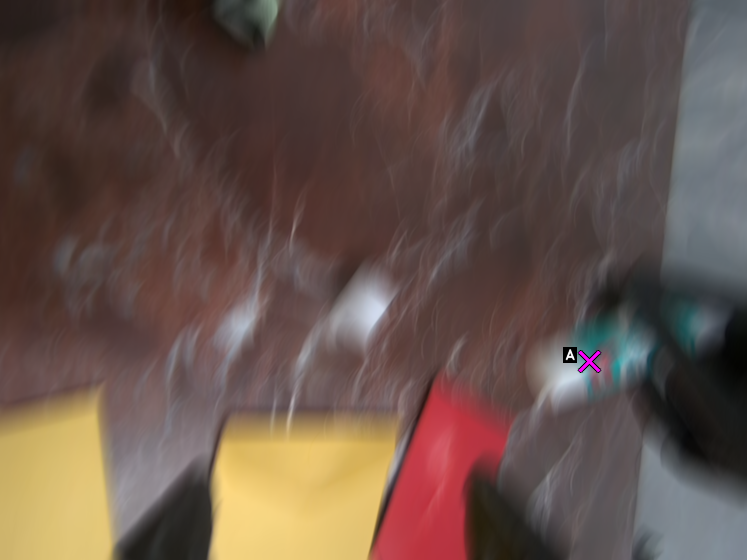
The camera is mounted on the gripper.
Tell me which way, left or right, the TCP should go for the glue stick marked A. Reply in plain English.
It's right for the glue stick marked A.
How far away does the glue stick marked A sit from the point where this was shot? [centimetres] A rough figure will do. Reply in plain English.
Somewhere near 17 centimetres.
